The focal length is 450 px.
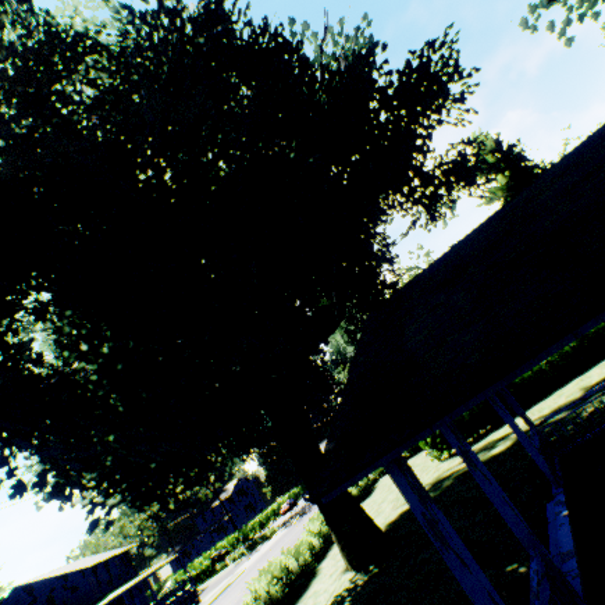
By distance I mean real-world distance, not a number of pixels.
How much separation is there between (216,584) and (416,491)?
4663 centimetres

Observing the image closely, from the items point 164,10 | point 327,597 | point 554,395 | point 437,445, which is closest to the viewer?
point 164,10

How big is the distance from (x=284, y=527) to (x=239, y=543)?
2515cm

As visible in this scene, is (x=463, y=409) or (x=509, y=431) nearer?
(x=463, y=409)

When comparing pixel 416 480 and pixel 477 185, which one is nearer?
pixel 416 480

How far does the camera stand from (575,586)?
6.57 m

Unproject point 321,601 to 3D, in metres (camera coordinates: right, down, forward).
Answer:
(0.73, 10.28, 15.26)

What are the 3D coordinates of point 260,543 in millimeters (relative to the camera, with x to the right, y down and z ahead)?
(-4694, 28416, 52799)

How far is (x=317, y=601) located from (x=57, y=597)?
3852 cm

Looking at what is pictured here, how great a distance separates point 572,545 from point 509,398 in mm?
5833

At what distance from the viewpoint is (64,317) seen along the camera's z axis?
10.4 meters

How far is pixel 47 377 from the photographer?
34.1ft

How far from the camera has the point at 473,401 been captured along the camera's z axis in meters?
3.79

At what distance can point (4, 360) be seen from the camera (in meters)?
11.3

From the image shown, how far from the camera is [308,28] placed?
1754 centimetres

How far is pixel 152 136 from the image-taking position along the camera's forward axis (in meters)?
13.4

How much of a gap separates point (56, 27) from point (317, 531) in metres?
24.5

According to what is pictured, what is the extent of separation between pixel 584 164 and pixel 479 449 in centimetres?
1768

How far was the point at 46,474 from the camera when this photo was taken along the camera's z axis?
35.7 ft

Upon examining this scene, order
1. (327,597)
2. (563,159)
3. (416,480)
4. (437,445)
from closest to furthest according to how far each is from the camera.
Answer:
(416,480) < (563,159) < (327,597) < (437,445)

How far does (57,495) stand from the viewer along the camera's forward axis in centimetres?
1123

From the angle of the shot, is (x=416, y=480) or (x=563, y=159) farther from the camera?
(x=563, y=159)

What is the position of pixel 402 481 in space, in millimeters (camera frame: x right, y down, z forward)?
(1059, 1866, 4572)
